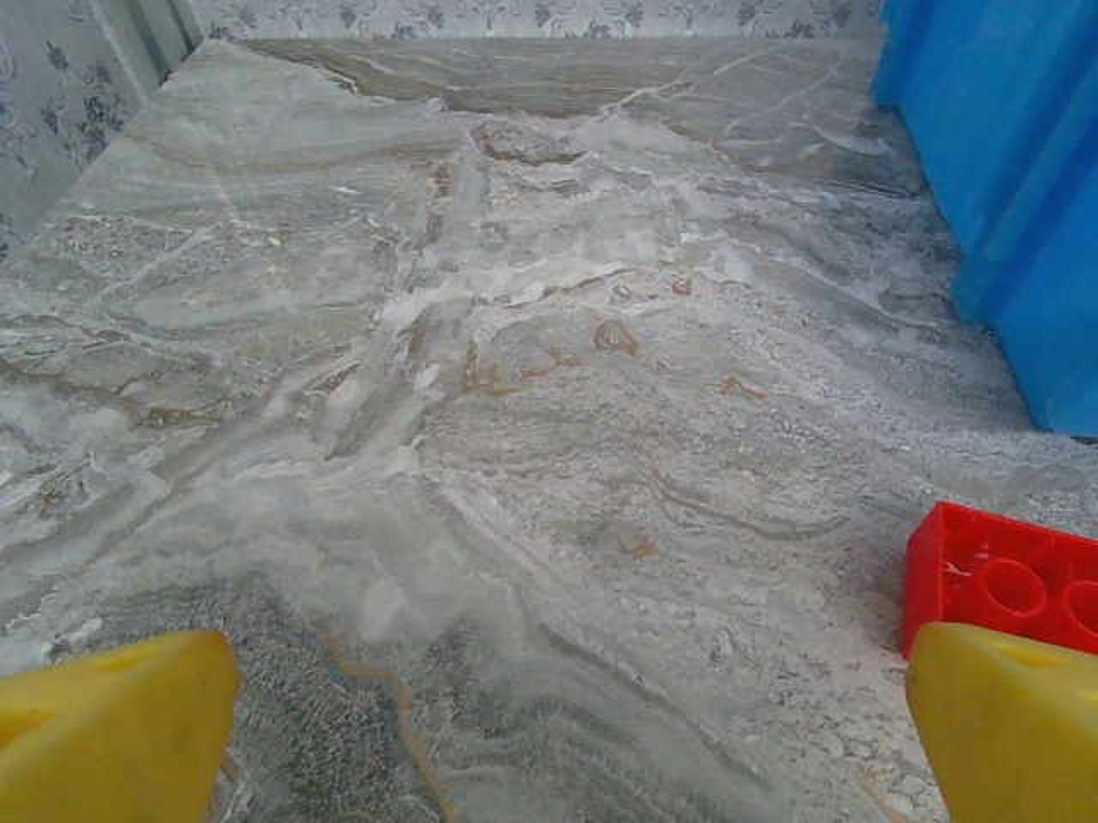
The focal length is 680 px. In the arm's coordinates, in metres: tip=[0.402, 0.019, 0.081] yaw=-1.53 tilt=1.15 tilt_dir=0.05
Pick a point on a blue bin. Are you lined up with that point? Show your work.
Blue bin: at (989, 78)
Going straight down, the gripper lands at: (572, 774)
Offset right in the image ~ 0.131 m
Offset up in the image ~ 0.180 m
Image right, in the arm's axes = (cos(yaw), sin(yaw)) = (cos(-1.53), sin(-1.53)) = (0.041, -0.999)
Image up, in the arm's axes = (-sin(yaw), cos(yaw)) = (0.999, 0.041)
Move = offset right * image right + offset up * image up = 0.131 * (0.041, -0.999) + 0.180 * (0.999, 0.041) = (0.185, -0.123) m
New position = tip + move = (0.402, 0.019) + (0.185, -0.123) = (0.587, -0.104) m
Distance to move = sqrt(0.185**2 + (-0.123)**2) = 0.222 m
Lined up (within 0.02 m)? 0.222 >= 0.02, so no
